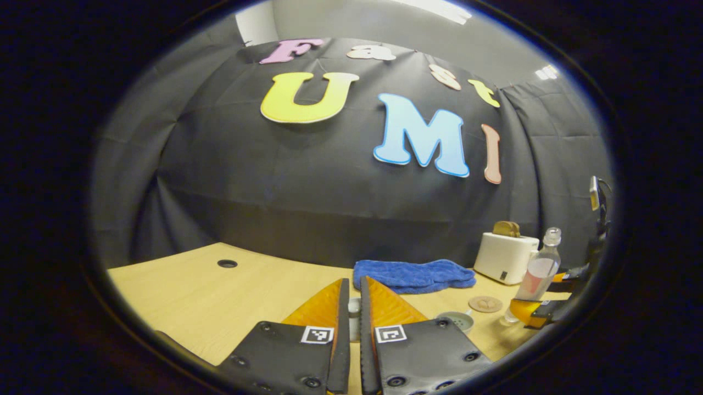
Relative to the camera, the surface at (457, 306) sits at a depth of 274 millimetres.
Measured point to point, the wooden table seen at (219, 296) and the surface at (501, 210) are 978 millimetres apart.
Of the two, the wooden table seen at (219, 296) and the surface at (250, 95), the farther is the surface at (250, 95).
